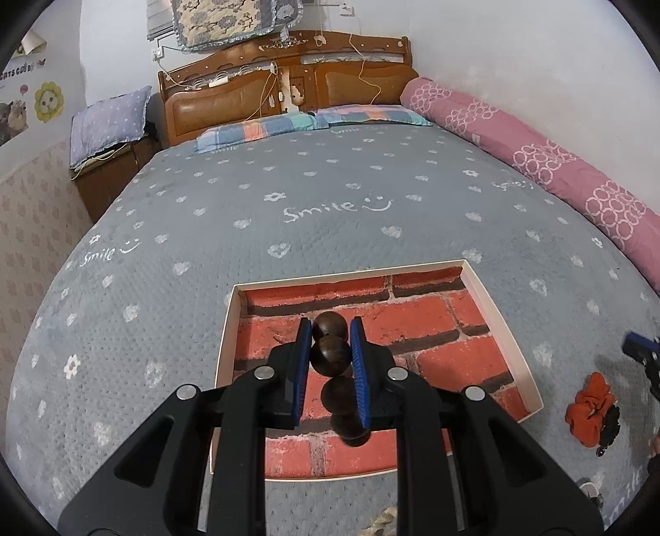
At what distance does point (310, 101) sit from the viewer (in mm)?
1408

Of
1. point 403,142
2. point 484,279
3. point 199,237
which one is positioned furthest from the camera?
point 403,142

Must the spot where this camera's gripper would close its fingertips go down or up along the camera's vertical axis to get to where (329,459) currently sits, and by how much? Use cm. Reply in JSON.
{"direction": "down", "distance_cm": 15.1}

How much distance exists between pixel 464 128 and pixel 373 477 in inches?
51.95

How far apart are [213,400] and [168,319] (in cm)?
33.5

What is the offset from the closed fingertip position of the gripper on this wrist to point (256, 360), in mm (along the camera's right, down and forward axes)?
(-86, 79, 144)

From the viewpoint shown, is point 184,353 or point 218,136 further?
point 218,136

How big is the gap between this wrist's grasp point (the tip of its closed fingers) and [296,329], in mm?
186

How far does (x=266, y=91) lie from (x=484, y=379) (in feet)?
5.63

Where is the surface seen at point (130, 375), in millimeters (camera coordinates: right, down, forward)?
(-271, 154, 243)

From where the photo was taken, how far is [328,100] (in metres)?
1.41

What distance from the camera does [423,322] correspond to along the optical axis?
0.30m

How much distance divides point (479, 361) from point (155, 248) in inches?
24.43

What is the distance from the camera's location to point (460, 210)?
0.51m

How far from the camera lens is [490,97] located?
928 mm

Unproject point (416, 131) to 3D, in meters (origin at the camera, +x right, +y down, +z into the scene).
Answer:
(0.429, -0.653, 1.097)

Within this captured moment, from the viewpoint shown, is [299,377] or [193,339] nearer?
[299,377]

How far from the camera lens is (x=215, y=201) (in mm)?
616

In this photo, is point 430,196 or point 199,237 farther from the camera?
point 430,196

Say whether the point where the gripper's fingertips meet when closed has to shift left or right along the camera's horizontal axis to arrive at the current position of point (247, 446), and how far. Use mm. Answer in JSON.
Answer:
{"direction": "left", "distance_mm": 18}

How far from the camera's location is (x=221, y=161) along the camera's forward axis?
89.1cm

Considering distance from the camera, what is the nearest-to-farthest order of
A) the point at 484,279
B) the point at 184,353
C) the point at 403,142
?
the point at 184,353
the point at 484,279
the point at 403,142

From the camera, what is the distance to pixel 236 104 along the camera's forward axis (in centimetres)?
128.8

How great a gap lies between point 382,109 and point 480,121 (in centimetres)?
59.7

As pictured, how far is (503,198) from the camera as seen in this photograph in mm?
555

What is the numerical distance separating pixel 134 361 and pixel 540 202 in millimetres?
994

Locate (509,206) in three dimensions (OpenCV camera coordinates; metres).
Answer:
(0.457, -0.143, 0.521)
